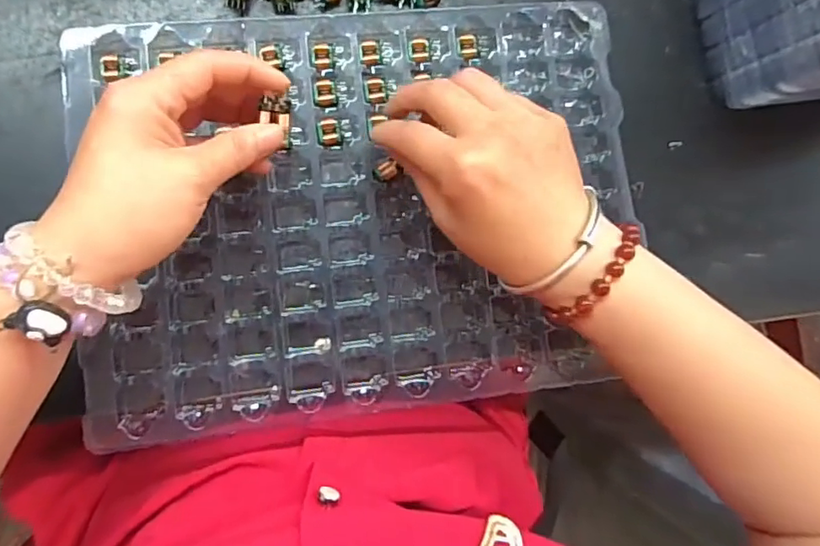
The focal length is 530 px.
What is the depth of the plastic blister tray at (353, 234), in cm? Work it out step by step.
Edge pixels: (65, 147), (623, 147)
Actual size ≈ 33.7 cm
Apparent size = 623 − 65 = 558 px
Distance = focal length × actual size ÷ apparent size = 530 × 33.7 ÷ 558 = 32.0 cm
